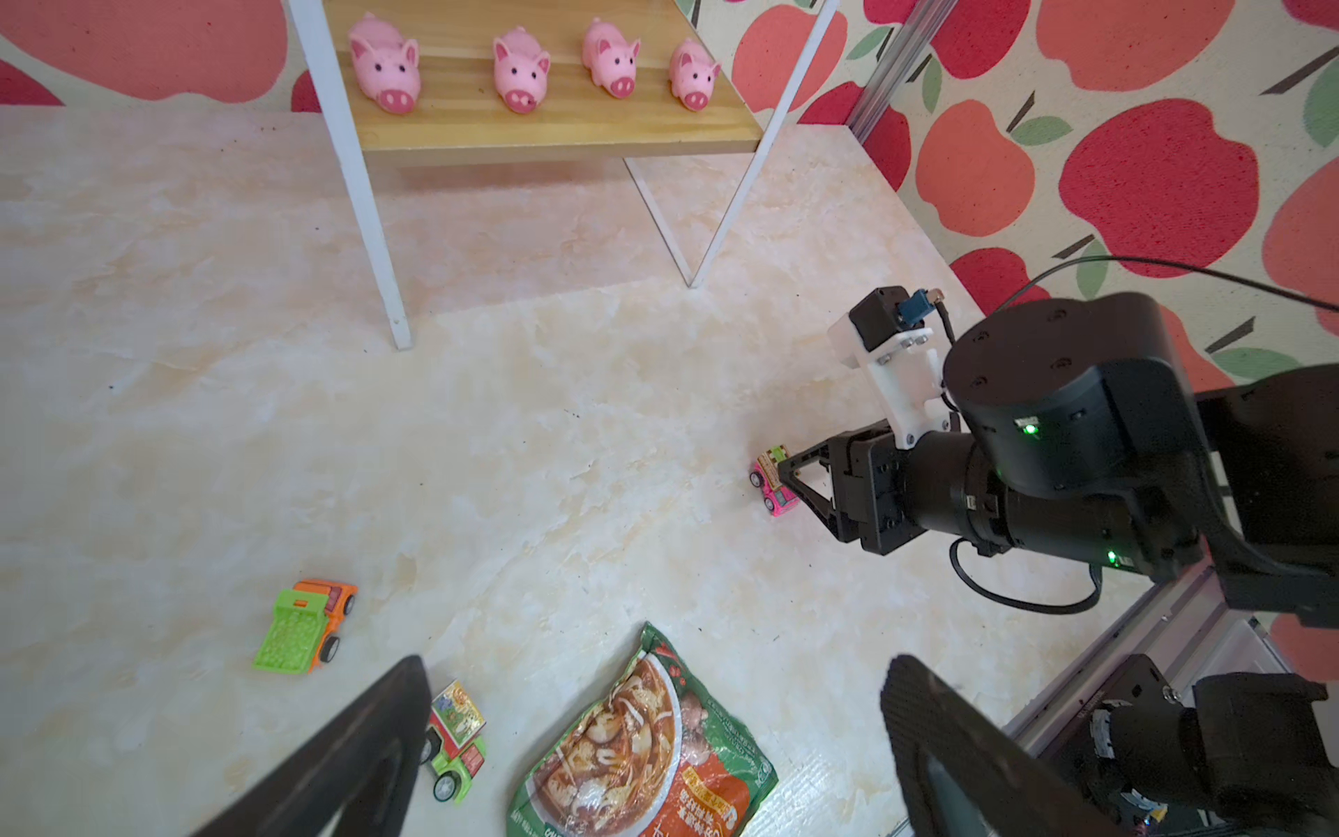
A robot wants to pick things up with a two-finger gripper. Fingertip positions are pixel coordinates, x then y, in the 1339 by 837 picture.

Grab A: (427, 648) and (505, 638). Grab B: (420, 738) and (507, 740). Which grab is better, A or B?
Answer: B

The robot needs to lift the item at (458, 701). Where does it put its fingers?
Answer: [[419, 744], [504, 729]]

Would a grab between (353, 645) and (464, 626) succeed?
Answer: No

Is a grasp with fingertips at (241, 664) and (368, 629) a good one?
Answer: Yes

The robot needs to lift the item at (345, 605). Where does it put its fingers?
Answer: [[264, 618], [359, 630]]

